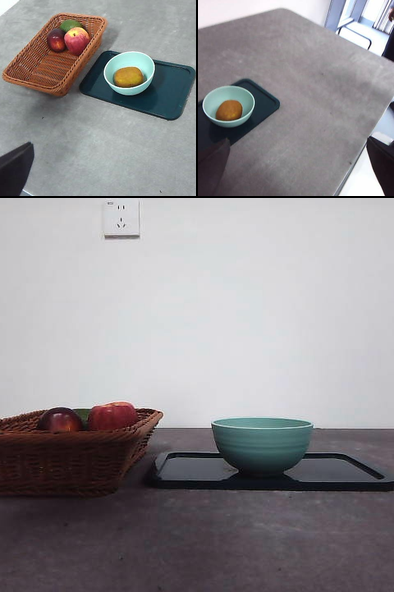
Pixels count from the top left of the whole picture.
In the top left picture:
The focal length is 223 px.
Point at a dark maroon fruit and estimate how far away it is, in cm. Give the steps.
Location: (56, 40)
Edge pixels: (54, 29), (57, 51)
Span in the image = √((57 - 54)² + (51 - 29)²) = 22 px
True span ≈ 6.3 cm
Depth = focal length · true span / span in the image = 223 · 6.3 / 22 = 63.9 cm
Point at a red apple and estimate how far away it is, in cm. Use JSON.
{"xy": [76, 40], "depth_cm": 60.6}
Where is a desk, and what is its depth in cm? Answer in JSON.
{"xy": [116, 145], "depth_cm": 47.3}
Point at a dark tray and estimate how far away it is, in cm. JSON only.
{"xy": [171, 93], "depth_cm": 52.8}
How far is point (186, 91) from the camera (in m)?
0.520
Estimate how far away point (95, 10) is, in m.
0.804
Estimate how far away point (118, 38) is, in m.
0.689
